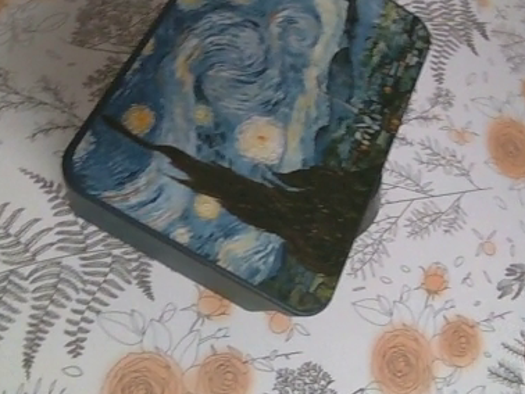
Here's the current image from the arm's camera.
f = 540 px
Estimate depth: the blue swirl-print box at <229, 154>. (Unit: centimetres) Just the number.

24

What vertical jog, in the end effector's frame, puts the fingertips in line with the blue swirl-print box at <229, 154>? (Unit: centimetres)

4 down

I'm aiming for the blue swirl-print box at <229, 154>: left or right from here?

left

